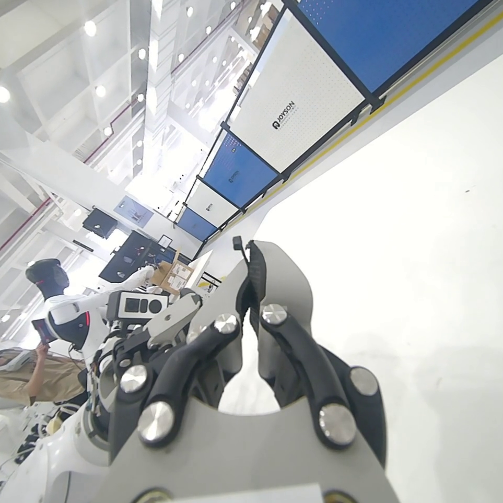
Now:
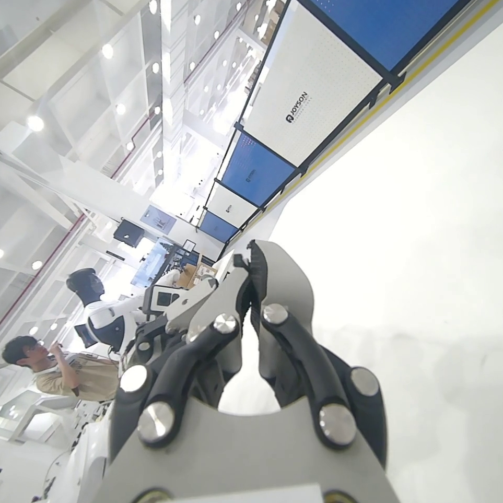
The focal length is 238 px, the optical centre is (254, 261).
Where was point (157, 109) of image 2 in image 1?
[140, 96]
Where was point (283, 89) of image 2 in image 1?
[272, 95]
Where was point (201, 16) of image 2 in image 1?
[194, 9]
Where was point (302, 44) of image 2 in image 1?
[293, 54]
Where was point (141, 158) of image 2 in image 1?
[119, 145]
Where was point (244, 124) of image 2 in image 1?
[231, 124]
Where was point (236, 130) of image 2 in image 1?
[223, 129]
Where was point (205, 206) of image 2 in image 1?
[185, 202]
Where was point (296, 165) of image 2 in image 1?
[279, 171]
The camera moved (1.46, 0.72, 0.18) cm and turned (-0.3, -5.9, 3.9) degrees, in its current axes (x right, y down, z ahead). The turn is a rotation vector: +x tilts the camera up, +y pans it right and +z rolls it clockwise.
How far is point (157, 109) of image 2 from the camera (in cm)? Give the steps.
Match in image 1: (140, 96)
Lens distortion: small
Corrected for the turn = (140, 96) rotated by (0.3, 5.9, -3.9) degrees = (158, 109)
Disparity in x = 158 - 157 = 1 px, too small to triangulate
Estimated depth ≈ 584.0 cm
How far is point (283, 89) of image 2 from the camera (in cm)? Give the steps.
Match in image 1: (272, 95)
Lens distortion: small
Corrected for the turn = (272, 95) rotated by (0.3, 5.9, -3.9) degrees = (285, 90)
Disparity in x = 285 - 283 = 2 px, too small to triangulate
Estimated depth ≈ 231.3 cm
